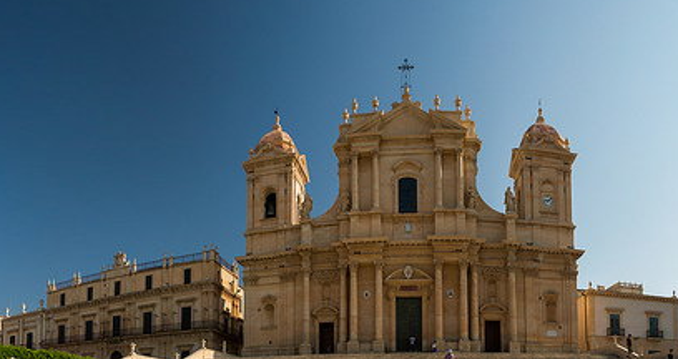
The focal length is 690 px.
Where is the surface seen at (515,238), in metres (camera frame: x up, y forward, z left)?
(-3.17, 36.22, -9.55)

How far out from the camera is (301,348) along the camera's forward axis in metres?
36.0

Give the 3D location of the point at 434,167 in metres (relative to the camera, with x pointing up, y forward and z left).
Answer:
(0.67, 36.89, -5.18)

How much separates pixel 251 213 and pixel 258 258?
3015 millimetres

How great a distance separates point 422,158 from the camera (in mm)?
37503

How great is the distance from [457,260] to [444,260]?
69 centimetres

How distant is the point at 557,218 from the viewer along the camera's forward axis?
3770cm

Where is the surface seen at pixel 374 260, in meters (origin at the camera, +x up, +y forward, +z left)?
(-4.18, 35.40, -1.87)

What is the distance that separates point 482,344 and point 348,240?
8.81 meters

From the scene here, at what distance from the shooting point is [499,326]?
35743 millimetres

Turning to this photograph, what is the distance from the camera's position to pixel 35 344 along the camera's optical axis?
177ft

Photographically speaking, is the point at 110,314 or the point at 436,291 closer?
the point at 436,291

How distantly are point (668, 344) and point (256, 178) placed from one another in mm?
28802

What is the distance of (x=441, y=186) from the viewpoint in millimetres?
36484

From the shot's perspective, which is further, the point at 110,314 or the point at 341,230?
the point at 110,314

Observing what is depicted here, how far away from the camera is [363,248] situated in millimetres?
35683

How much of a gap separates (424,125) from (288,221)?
9.43 metres

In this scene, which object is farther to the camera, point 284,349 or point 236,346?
point 236,346

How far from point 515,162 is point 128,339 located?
93.3 feet

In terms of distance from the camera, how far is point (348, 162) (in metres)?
38.6

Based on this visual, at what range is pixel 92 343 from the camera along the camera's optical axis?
49.4 meters
